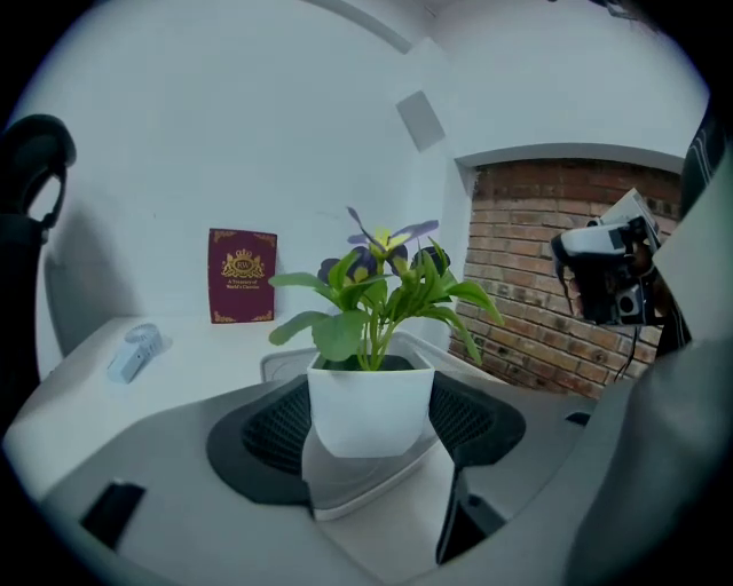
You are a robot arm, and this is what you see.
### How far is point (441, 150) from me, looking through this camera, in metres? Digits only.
0.542

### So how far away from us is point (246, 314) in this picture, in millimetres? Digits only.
365

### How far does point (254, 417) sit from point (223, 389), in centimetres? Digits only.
54.3

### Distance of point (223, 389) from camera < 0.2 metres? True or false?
False

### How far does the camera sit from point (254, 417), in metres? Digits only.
0.043

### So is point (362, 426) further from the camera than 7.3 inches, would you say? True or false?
False

